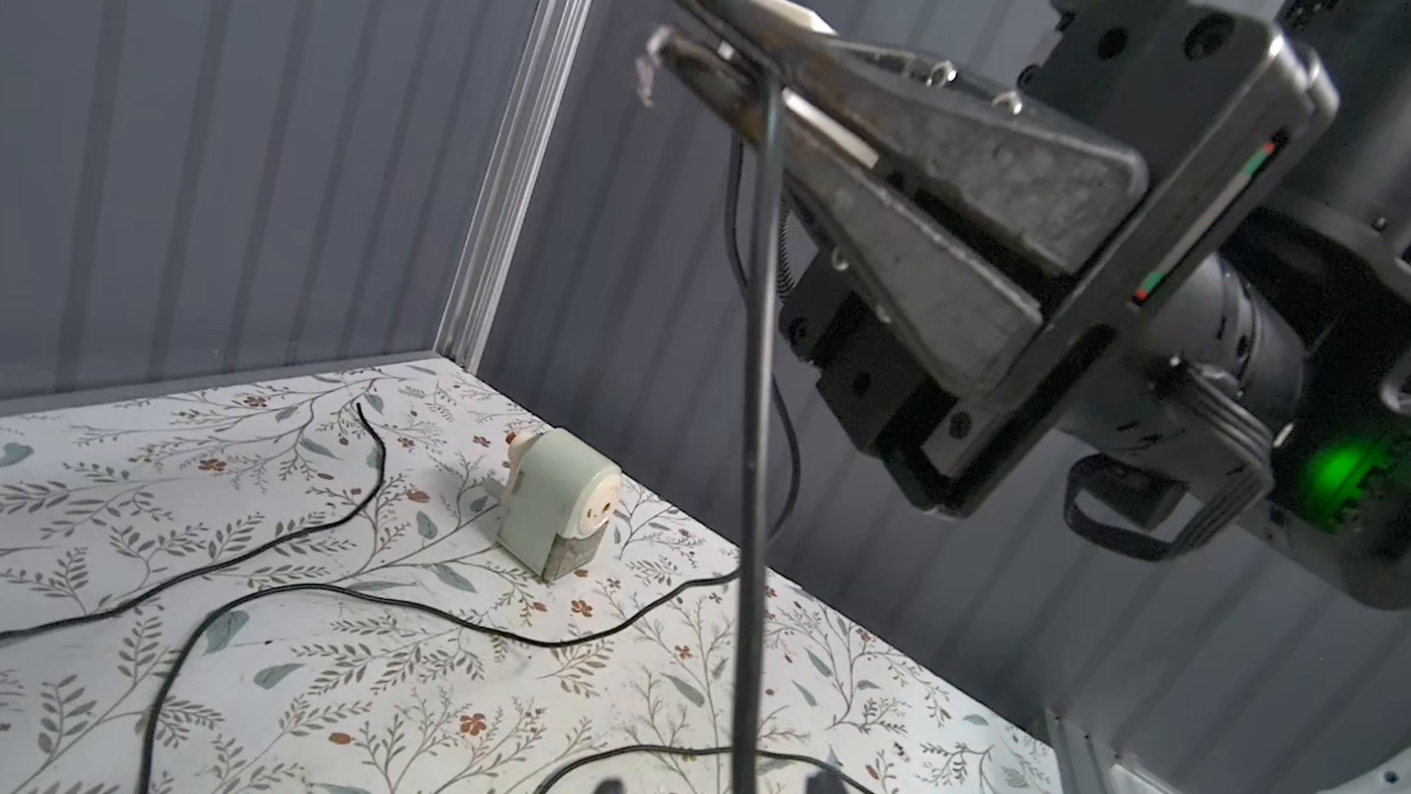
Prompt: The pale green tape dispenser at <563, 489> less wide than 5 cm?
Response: no

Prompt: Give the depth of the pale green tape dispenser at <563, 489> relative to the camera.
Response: 47.1 cm

